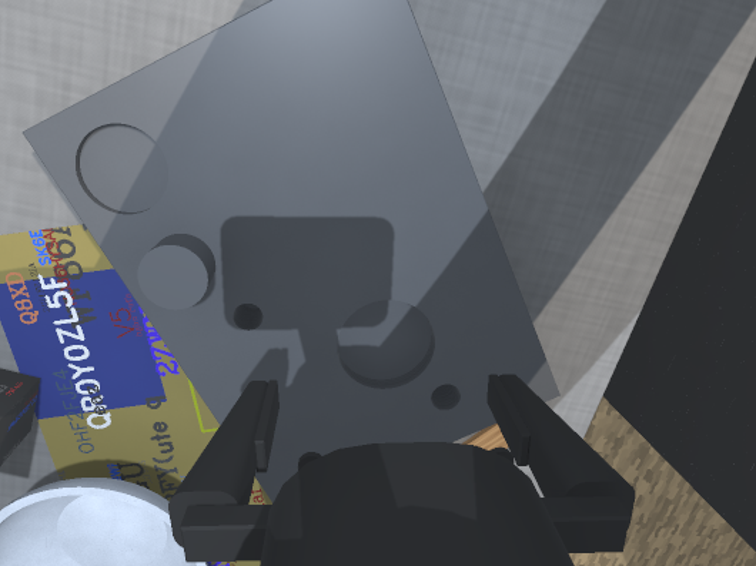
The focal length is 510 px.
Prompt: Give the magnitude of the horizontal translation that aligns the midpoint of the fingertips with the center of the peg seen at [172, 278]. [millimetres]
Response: 73 millimetres.

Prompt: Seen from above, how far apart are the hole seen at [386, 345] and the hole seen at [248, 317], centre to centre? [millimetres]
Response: 61 millimetres.

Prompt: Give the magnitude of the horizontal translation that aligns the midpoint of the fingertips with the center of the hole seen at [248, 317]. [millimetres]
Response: 47 millimetres.

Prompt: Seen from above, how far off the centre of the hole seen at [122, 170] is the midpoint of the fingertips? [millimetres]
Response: 105 millimetres.

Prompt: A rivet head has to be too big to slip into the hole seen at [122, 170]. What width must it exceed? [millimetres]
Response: 34 millimetres.

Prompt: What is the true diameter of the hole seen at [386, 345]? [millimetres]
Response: 43 millimetres.

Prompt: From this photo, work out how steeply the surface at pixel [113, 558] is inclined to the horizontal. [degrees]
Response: 0 deg.

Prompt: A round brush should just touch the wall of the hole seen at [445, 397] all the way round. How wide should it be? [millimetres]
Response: 14 millimetres.

